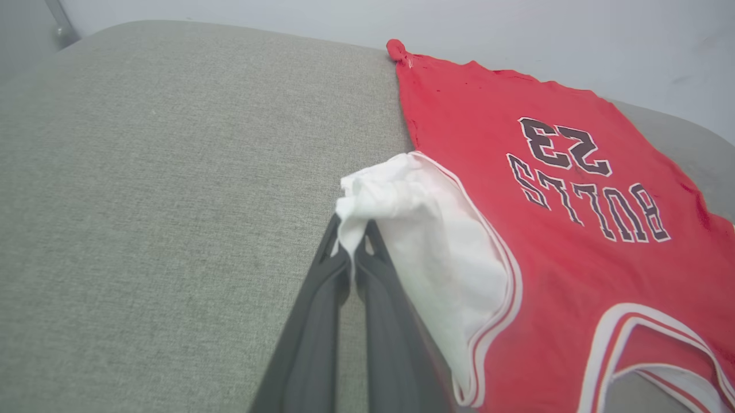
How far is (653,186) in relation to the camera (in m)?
0.281

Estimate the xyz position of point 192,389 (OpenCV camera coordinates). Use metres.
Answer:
(-0.090, 0.100, 0.142)

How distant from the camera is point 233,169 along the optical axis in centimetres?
21.5

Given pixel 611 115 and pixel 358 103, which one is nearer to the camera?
pixel 358 103

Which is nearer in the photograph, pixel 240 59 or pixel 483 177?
pixel 483 177

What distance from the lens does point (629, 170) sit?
0.961 ft

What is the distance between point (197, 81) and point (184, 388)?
27.2cm

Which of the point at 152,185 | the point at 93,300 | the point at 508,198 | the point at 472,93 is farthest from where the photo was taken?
the point at 472,93

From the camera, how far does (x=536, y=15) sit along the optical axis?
1.781 ft

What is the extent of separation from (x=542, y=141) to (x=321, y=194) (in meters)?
0.252

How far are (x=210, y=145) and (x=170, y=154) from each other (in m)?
0.030

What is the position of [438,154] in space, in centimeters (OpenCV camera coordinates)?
(6.6, -4.0, 25.4)

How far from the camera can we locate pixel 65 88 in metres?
0.257

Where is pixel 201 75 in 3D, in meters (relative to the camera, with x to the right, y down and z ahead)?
(-0.173, -0.130, 0.293)

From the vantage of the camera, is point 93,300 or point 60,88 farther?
point 60,88

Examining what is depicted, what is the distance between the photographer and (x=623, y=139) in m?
0.337

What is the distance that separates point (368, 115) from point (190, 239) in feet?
0.628

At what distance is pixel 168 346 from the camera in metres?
0.148

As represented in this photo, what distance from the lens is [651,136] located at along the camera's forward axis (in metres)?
0.372

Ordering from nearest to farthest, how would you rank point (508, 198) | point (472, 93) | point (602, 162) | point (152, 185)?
point (152, 185) → point (508, 198) → point (602, 162) → point (472, 93)

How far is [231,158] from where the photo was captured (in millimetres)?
222

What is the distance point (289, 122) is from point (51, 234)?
0.600 ft

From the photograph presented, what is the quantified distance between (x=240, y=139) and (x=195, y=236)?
3.61 inches
